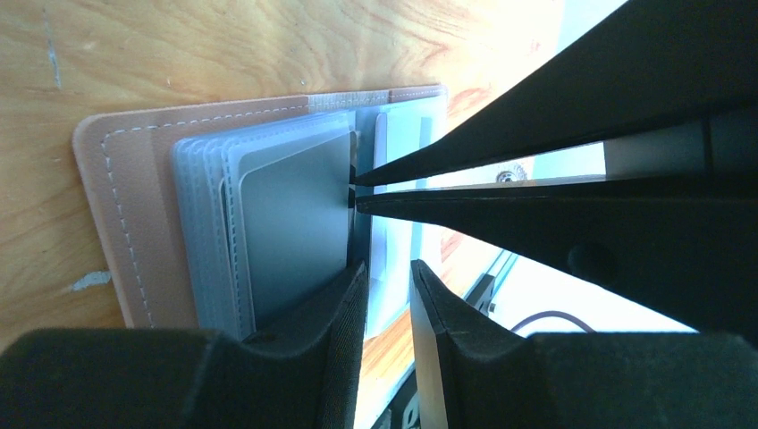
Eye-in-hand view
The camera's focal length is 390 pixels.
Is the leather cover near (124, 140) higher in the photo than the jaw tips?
yes
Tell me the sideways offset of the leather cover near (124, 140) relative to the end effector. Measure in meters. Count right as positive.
-0.048
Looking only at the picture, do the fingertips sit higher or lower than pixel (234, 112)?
lower
